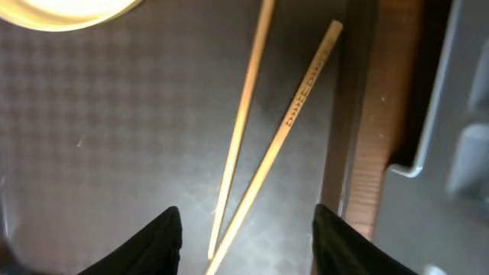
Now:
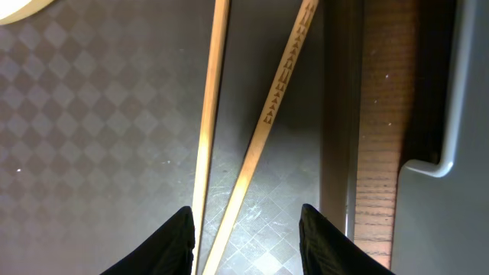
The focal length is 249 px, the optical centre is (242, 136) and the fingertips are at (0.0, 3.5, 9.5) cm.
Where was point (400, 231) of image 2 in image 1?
[382, 217]
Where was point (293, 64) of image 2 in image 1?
[312, 82]
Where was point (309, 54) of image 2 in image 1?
[326, 76]
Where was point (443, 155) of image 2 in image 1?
[415, 160]
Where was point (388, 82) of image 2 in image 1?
[384, 103]
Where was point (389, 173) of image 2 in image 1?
[376, 172]
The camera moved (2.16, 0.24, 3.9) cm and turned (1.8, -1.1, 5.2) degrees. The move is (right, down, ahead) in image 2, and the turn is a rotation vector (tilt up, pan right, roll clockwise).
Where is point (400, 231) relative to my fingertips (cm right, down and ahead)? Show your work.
Match in image 1: (382, 217)
Lens distortion: small
Without the rotation = (382, 217) rotated by (-1.8, 1.1, -5.2) degrees = (397, 213)
Shift in y = 213 - 231 = -18 px
Pixels from centre = 213 - 136 = 77 px
Depth = (focal length * move down - pixels from centre * move ahead) / shift = (249 * 0.24 - 77 * 3.9) / (-18) = (59.76 - 300.3) / (-18) = -240.54 / (-18) = 13.4 cm
Right of the camera ≈ 8.7 cm
Down from the camera ≈ 5.1 cm
Offset = (right, down, depth) - fingertips = (8.7, 5.1, 13.4) - (0.0, 3.5, 9.5) = (8.7, 1.6, 3.9) cm
Is that point where the fingertips would close? no
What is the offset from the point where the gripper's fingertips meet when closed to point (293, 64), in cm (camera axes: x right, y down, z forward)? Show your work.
Match in image 1: (312, 82)
Lens distortion: small
Without the rotation = (312, 82) rotated by (-1.8, 1.1, -5.2) degrees = (312, 84)
Shift in y = 84 - 64 = 20 px
Pixels from centre = 84 - 136 = -52 px
Depth = (focal length * move down - pixels from centre * move ahead) / shift = (249 * 0.24 - (-52) * 3.9) / 20 = (59.76 - (-202.8)) / 20 = 262.56 / 20 = 13.1 cm
Right of the camera = (x - centre x) * depth / focal length = (293 - 242) * 13.1 / 249 = 2.7 cm
Down from the camera = (y - centre y) * depth / focal length = (64 - 136) * 13.1 / 249 = -3.8 cm
Offset = (right, down, depth) - fingertips = (2.7, -3.8, 13.1) - (0.0, 3.5, 9.5) = (2.7, -7.3, 3.6) cm
Is that point where the fingertips would close? no
